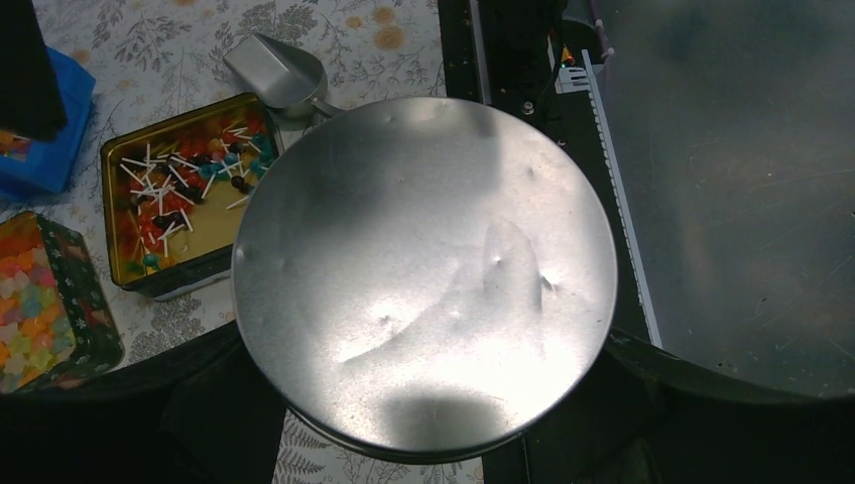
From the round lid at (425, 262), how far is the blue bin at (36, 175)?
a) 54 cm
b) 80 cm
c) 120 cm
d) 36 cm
a
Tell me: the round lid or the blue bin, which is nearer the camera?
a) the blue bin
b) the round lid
b
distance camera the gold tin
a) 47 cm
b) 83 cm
a
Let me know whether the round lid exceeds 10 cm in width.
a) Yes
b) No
b
